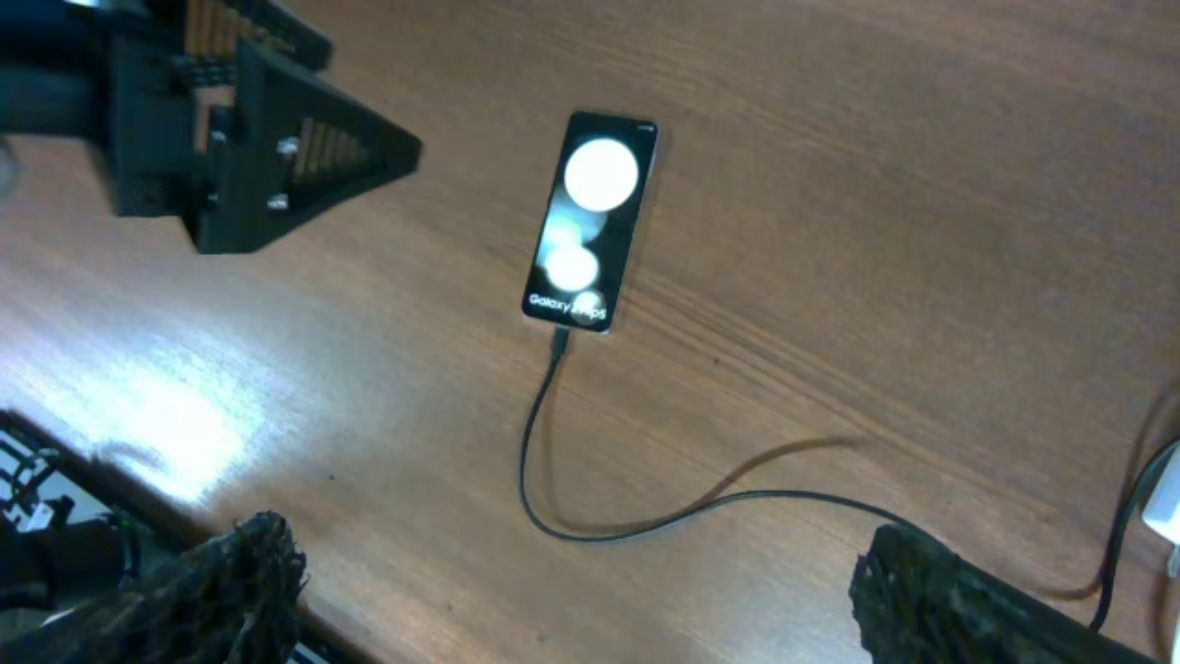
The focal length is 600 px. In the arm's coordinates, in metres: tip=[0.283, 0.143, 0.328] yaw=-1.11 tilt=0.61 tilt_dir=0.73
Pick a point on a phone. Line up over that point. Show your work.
Phone: pixel (609, 146)
Where the gripper would land: (672, 453)
Offset right in the picture ≈ -0.044 m
Offset up in the picture ≈ 0.231 m
Picture right, in the arm's axes = (cos(yaw), sin(yaw)) = (cos(-1.11), sin(-1.11)) = (0.445, -0.896)
Picture up, in the arm's axes = (-sin(yaw), cos(yaw)) = (0.896, 0.445)
Move = offset right × picture right + offset up × picture up = -0.044 × (0.445, -0.896) + 0.231 × (0.896, 0.445) = (0.187, 0.142) m
New position = tip + move = (0.283, 0.143) + (0.187, 0.142) = (0.470, 0.285) m
Distance to move = √(0.187² + 0.142²) = 0.235 m
Lined up already (within 0.02 m)? 0.235 ≥ 0.02, so no
